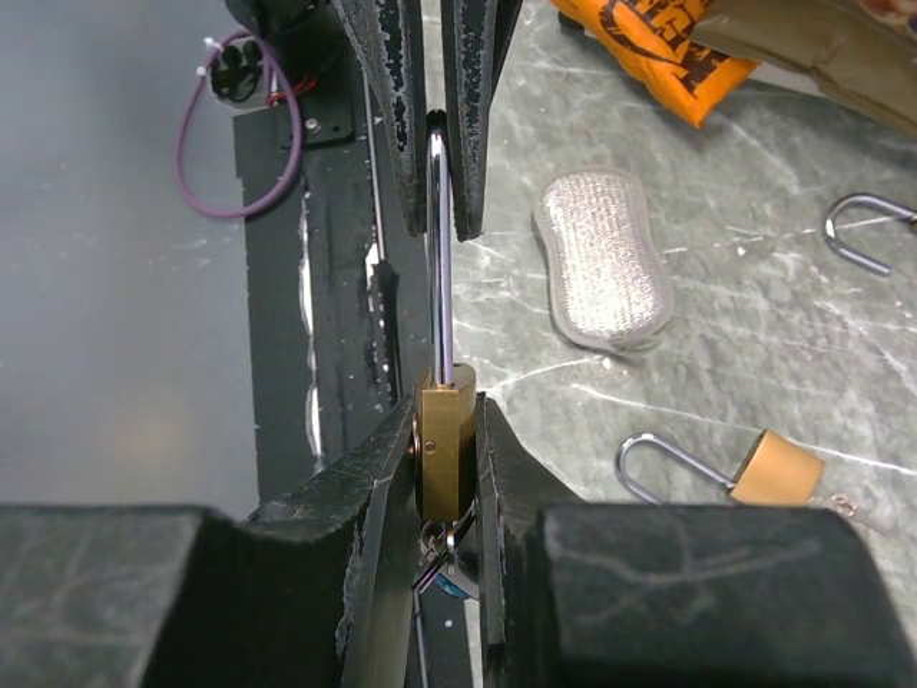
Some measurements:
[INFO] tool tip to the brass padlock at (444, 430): 0.040 meters.
